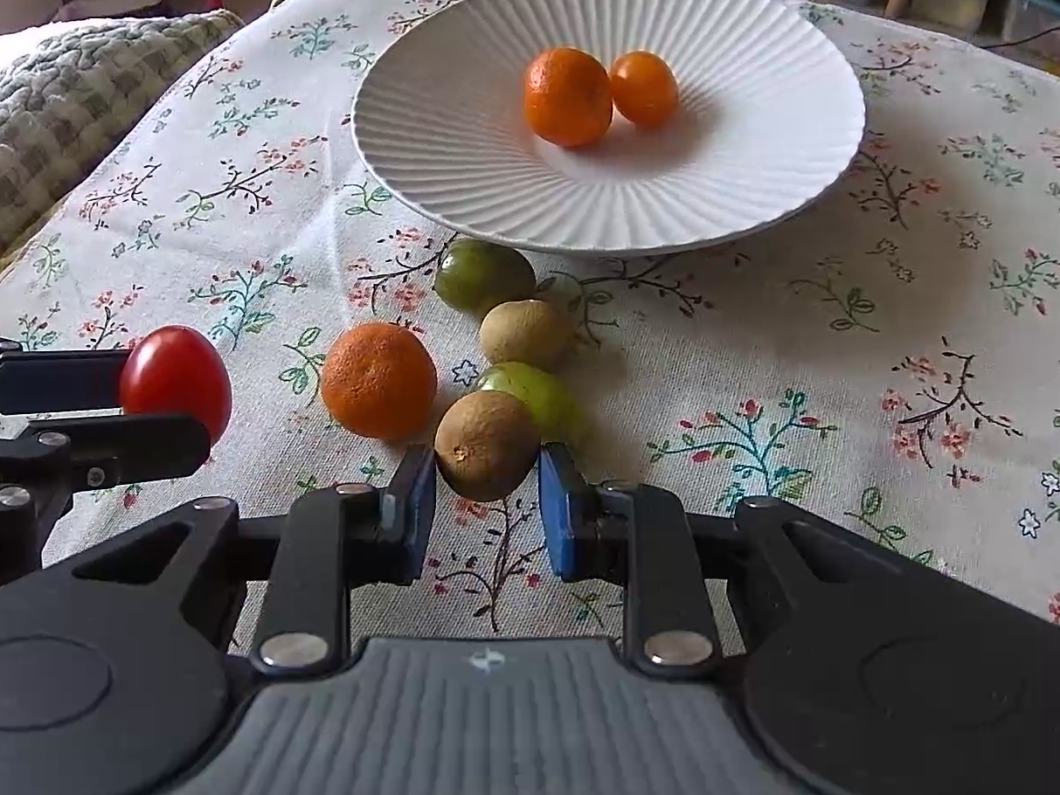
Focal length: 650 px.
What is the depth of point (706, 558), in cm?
8.8
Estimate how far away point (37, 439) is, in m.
0.114
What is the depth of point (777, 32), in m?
0.256
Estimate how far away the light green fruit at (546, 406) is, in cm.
18.8
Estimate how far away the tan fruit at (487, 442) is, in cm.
14.6
